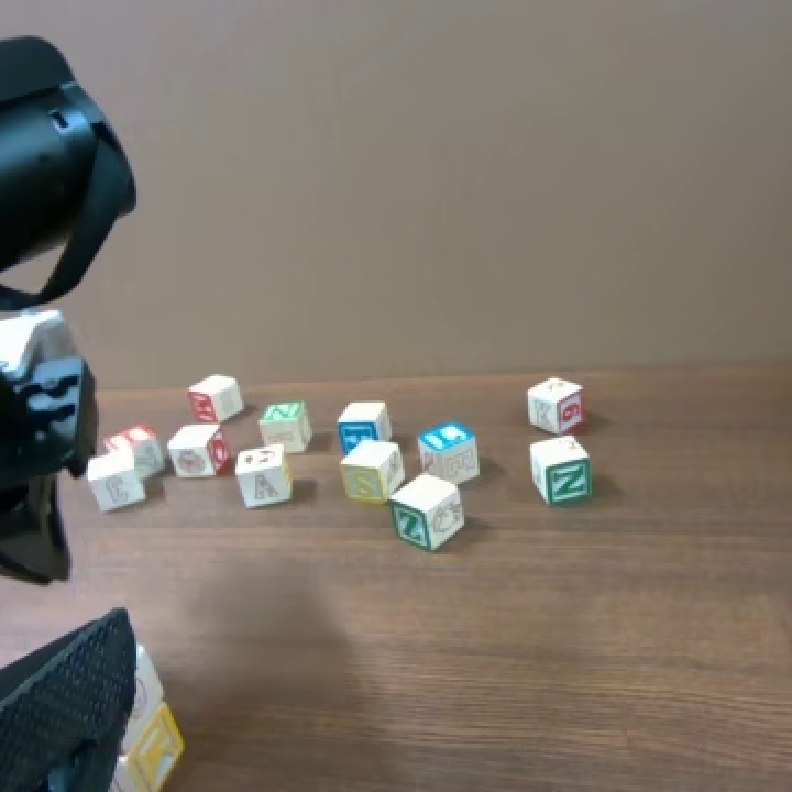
- teleop here, will the green-faced cube at [425, 504] fit between the pads at 3 cm open?
A: No
B: Yes
- A
- Could you work out the distance between the pale wooden cube at [557, 397] and the green-faced cube at [425, 504]?
A: 15 cm
B: 8 cm
- A
- If I'm looking through this camera, how far away is the green-faced cube at [425, 504]?
A: 41 cm
B: 80 cm
C: 299 cm
D: 155 cm
- A
